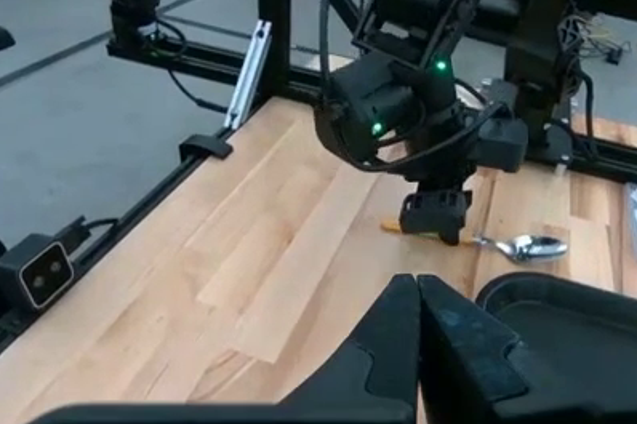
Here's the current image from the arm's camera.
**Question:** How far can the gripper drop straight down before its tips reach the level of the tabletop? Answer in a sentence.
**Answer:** The tool tip's height over the tabletop is 0.291 m.

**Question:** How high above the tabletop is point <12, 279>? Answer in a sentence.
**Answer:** Measured up from the tabletop, point <12, 279> is at 0.048 m.

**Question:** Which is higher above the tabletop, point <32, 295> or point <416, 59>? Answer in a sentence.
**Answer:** The one that's higher is point <416, 59>.

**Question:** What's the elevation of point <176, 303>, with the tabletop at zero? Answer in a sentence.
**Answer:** Relative to the tabletop, the height of point <176, 303> is 0.000 m.

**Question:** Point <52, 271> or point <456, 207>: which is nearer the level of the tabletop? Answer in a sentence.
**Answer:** The one that's lower is point <52, 271>.

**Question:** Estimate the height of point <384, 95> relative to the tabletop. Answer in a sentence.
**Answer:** Relative to the tabletop, the height of point <384, 95> is 0.190 m.

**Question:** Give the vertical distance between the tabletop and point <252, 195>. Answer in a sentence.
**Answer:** Point <252, 195> is 0.000 m above the tabletop.

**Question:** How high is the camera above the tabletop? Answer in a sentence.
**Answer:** The camera is 0.371 m above the tabletop.

